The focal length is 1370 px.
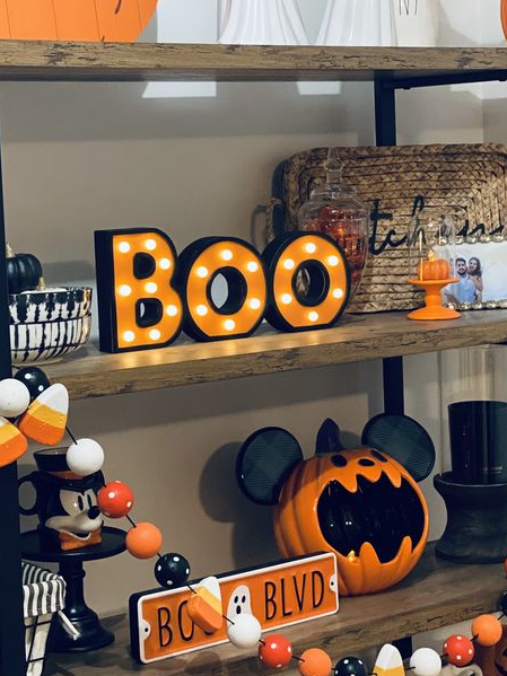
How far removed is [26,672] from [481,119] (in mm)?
1303

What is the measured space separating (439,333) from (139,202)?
46 cm

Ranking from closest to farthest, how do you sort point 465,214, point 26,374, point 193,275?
point 26,374 < point 193,275 < point 465,214

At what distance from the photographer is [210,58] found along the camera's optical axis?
5.03 ft

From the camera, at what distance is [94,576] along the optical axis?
74.2 inches

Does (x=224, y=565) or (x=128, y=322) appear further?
(x=224, y=565)

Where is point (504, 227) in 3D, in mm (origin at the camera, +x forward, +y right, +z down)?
(2023, 371, -164)

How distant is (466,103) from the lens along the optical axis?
232cm

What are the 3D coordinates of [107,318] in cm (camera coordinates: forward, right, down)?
(163, -17, -2)

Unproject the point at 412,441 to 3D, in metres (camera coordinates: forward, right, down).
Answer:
(2.03, 0.24, 0.15)

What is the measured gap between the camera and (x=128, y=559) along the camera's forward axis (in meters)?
1.92

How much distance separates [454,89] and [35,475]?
105cm

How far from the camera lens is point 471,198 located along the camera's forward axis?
201 centimetres

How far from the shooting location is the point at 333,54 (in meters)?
1.65

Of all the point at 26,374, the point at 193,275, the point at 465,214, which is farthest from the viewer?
the point at 465,214

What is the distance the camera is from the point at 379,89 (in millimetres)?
2147

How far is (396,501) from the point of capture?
190cm

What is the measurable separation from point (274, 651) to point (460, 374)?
2.03 ft

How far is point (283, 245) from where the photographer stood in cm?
178

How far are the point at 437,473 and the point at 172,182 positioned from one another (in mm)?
645

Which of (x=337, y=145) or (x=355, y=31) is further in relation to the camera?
(x=337, y=145)

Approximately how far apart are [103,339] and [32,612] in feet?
1.13

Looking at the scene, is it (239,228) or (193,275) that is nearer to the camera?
(193,275)
